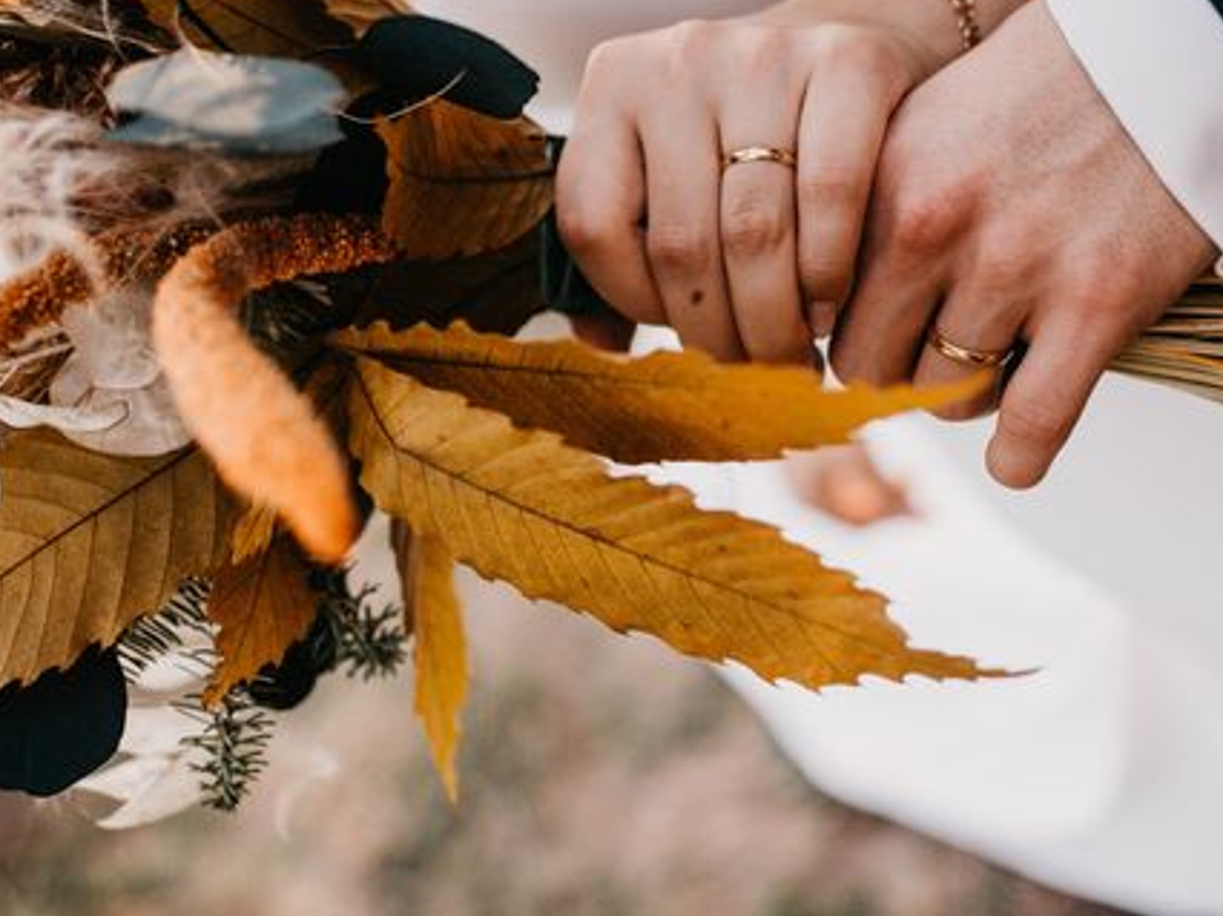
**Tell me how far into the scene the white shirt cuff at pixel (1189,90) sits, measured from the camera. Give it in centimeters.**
46.7

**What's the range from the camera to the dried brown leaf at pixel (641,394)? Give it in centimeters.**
41.4

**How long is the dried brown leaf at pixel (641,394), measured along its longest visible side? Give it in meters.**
0.137

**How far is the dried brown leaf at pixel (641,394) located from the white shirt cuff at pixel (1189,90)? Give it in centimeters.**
15.7

